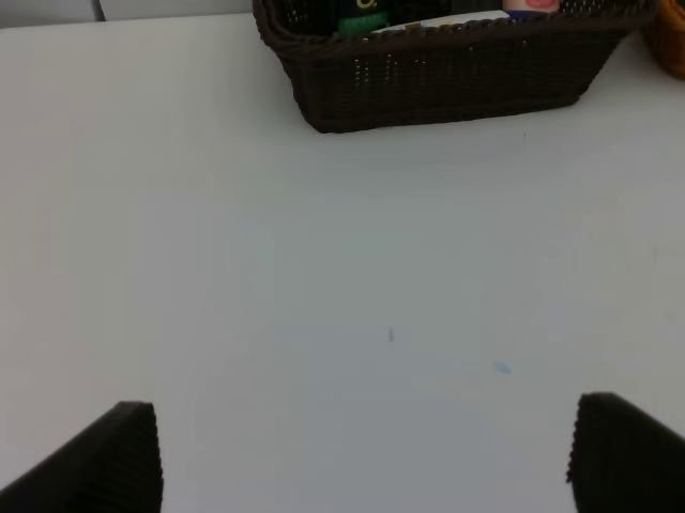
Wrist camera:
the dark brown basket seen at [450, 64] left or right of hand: right
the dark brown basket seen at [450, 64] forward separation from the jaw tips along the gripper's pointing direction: 40.0 centimetres
